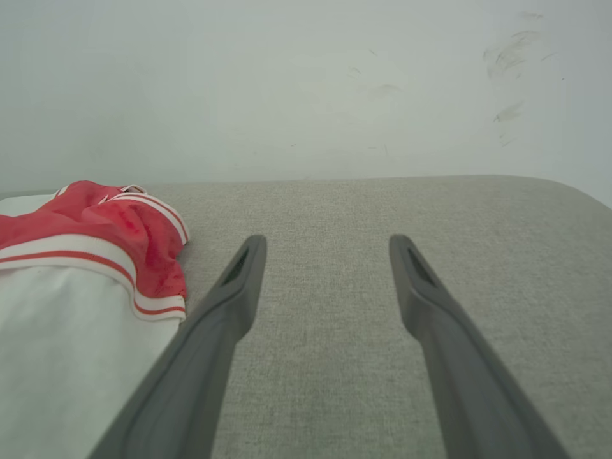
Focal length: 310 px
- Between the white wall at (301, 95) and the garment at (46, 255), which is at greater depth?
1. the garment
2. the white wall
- 2
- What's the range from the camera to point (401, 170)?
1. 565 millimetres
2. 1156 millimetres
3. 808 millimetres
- 1
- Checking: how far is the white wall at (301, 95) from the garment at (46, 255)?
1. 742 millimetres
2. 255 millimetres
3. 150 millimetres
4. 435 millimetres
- 4
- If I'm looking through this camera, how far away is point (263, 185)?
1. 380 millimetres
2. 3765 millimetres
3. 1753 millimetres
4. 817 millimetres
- 1
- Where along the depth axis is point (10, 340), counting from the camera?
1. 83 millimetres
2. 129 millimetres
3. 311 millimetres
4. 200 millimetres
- 2
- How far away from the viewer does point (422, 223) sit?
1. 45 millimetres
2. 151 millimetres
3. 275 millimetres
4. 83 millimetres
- 3
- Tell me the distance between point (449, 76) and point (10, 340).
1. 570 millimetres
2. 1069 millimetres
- 1
